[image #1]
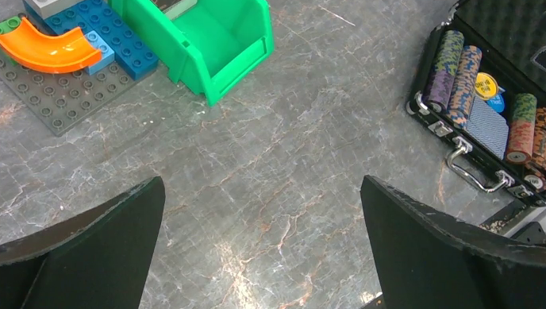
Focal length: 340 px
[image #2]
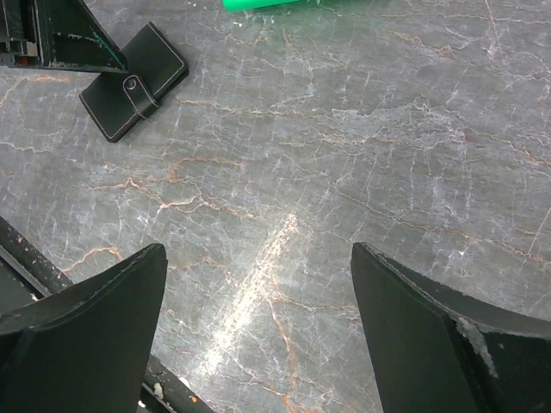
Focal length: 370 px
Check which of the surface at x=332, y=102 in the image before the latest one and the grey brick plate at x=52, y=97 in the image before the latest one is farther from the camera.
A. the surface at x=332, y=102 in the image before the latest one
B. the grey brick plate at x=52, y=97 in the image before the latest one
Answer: A
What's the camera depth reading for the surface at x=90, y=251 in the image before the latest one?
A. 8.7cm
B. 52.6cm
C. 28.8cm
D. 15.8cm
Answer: A
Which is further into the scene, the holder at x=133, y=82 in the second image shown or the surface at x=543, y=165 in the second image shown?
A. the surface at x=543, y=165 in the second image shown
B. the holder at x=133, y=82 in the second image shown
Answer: B
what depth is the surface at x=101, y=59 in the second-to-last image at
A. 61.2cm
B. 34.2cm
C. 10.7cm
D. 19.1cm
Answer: B
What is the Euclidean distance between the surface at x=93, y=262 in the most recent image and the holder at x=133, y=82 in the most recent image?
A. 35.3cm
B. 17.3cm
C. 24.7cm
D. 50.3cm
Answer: B
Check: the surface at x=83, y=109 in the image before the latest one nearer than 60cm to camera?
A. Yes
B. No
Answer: A
